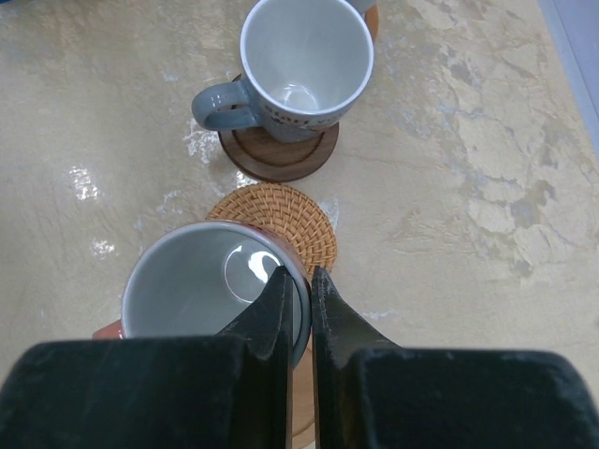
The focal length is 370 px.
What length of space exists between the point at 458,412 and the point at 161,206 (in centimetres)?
25.8

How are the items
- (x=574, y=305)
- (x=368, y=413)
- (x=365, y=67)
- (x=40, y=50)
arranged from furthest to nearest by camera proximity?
(x=574, y=305) → (x=40, y=50) → (x=365, y=67) → (x=368, y=413)

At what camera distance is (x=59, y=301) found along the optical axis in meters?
0.244

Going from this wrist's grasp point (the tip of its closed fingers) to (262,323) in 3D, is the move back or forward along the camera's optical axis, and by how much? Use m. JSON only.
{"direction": "back", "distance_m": 0.062}

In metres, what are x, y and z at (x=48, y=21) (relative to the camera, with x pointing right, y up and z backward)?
(-0.182, 0.147, -0.256)

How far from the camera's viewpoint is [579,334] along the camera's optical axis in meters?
0.300

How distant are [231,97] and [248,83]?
1.6 cm

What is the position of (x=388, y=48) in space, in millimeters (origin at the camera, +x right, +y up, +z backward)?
(66, 146, -294)

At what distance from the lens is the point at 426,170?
290 mm

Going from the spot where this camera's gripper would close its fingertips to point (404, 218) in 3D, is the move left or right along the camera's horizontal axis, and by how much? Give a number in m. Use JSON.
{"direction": "right", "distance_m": 0.077}

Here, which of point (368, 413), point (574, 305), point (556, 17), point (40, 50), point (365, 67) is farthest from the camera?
point (556, 17)

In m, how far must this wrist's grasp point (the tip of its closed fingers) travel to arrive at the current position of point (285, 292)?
0.038

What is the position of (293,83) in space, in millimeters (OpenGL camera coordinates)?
(-9, 103, -257)

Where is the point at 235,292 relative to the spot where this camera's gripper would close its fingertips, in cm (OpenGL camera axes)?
(-3.4, -1.3, -3.5)

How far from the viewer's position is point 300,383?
25.7cm

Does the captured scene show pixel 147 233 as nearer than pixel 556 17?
Yes

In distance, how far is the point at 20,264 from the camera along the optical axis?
24.2cm

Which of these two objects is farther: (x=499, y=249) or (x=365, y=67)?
(x=499, y=249)

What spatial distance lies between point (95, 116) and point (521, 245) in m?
0.339

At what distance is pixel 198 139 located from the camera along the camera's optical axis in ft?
0.872

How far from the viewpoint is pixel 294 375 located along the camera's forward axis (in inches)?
10.14

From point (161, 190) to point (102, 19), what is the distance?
0.432 feet

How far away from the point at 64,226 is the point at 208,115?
13.6cm

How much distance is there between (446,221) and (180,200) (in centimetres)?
20.3

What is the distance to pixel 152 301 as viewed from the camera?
0.142 meters

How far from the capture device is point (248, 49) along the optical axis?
0.610ft

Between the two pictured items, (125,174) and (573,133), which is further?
(573,133)
